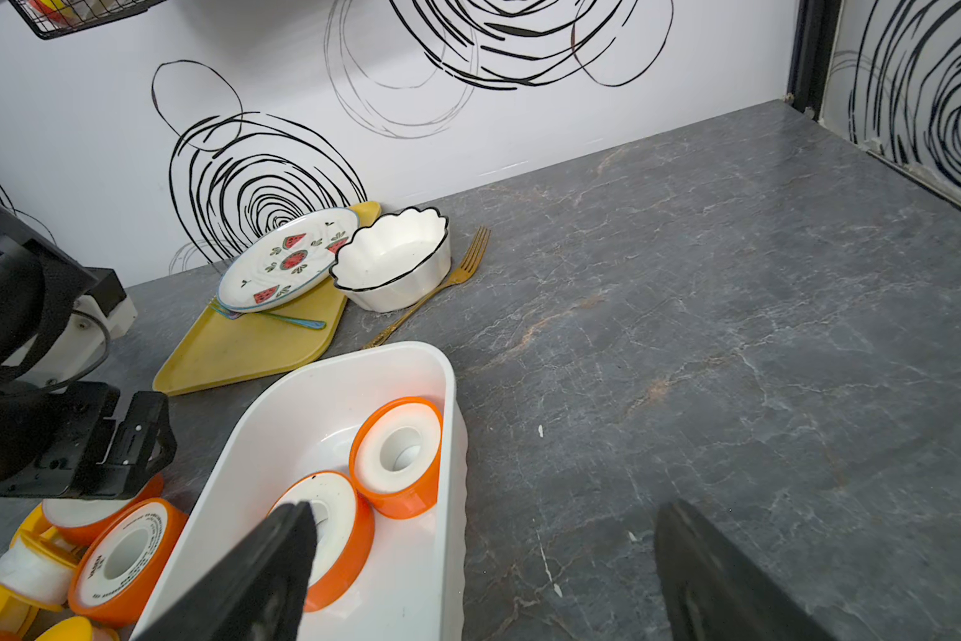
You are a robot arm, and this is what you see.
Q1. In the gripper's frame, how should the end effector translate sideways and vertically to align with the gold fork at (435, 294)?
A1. left: 5.4 cm, then down: 11.9 cm

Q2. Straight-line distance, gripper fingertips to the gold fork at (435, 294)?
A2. 35.5 cm

